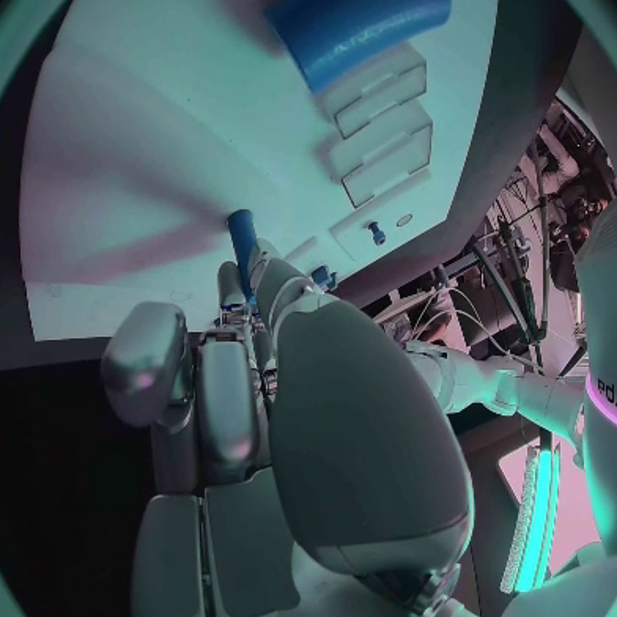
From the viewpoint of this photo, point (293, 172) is 133 millimeters away.
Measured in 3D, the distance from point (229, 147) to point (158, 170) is 38 millimeters.
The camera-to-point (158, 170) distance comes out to 85 millimeters.
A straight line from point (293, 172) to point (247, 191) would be 32 millimeters long.
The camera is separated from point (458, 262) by 1132 millimeters.
